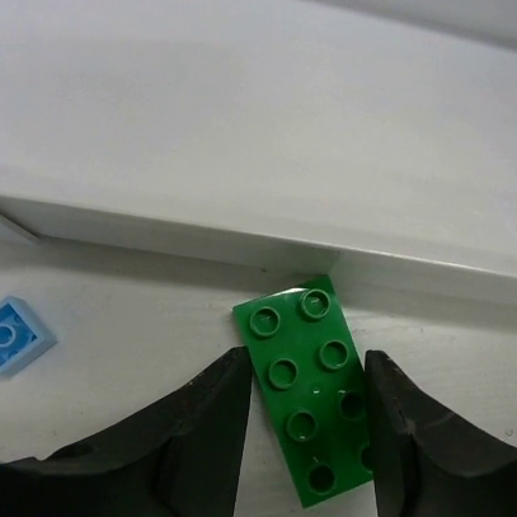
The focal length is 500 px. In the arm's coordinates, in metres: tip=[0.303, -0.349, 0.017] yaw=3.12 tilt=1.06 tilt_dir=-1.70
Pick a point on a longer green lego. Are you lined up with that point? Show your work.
Longer green lego: at (296, 335)
Going straight down, the gripper lands at: (314, 359)
Error right in the image ≈ -0.005 m
Error up in the image ≈ 0.008 m
Image right, in the arm's axes = (cos(yaw), sin(yaw)) = (cos(3.12), sin(3.12)) = (-1.000, 0.022)
Image up, in the arm's axes = (-sin(yaw), cos(yaw)) = (-0.022, -1.000)
Move = error right × image right + error up × image up = -0.005 × (-1.000, 0.022) + 0.008 × (-0.022, -1.000) = (0.005, -0.008) m
Goal = tip + move = (0.303, -0.349) + (0.005, -0.008) = (0.308, -0.357) m
Length of the move = √(0.005² + (-0.008)²) = 0.009 m
Lined up (within 0.02 m)? 0.009 < 0.02, so yes
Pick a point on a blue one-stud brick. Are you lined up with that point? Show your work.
Blue one-stud brick: at (8, 335)
Going straight down, the gripper lands at: (314, 359)
Error right in the image ≈ -0.087 m
Error up in the image ≈ 0.007 m
Image right, in the arm's axes = (cos(yaw), sin(yaw)) = (cos(3.12), sin(3.12)) = (-1.000, 0.022)
Image up, in the arm's axes = (-sin(yaw), cos(yaw)) = (-0.022, -1.000)
Move = error right × image right + error up × image up = -0.087 × (-1.000, 0.022) + 0.007 × (-0.022, -1.000) = (0.087, -0.009) m
Goal = tip + move = (0.303, -0.349) + (0.087, -0.009) = (0.390, -0.358) m
Length of the move = √(0.087² + (-0.009)²) = 0.087 m
Lined up (within 0.02 m)? 0.087 ≥ 0.02, so no
